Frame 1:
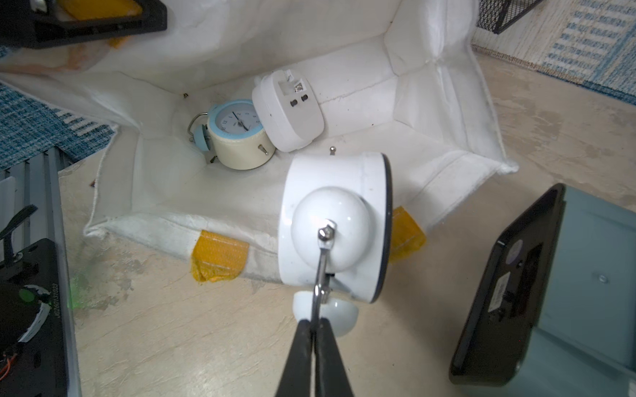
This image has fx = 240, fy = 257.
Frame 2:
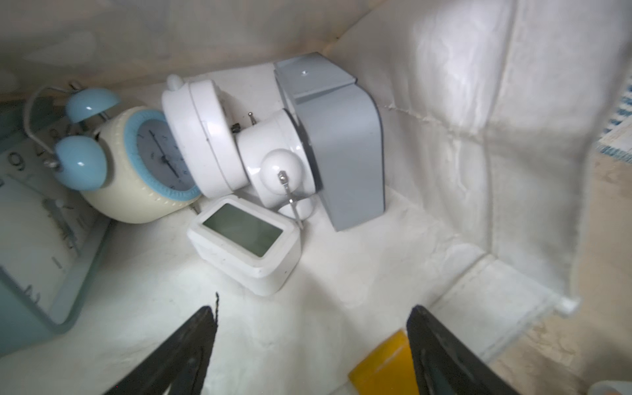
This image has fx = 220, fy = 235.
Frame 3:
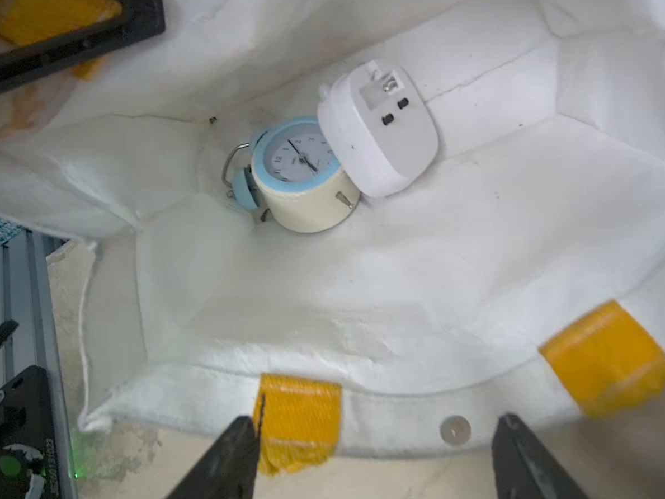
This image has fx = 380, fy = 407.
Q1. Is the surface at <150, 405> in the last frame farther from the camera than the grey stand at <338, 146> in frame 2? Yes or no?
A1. Yes

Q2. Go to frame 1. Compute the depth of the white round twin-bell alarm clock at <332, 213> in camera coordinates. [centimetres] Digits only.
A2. 9.8

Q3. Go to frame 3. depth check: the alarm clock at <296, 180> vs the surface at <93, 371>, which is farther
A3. alarm clock at <296, 180>

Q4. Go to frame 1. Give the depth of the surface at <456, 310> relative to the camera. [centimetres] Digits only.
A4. 22.8

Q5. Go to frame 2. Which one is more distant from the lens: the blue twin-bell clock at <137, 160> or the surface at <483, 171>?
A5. blue twin-bell clock at <137, 160>

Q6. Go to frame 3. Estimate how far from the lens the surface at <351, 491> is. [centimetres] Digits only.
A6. 22.9

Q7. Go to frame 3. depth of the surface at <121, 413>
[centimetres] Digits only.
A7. 15.9

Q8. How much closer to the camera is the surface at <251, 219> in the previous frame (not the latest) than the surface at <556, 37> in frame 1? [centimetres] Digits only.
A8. 21.9

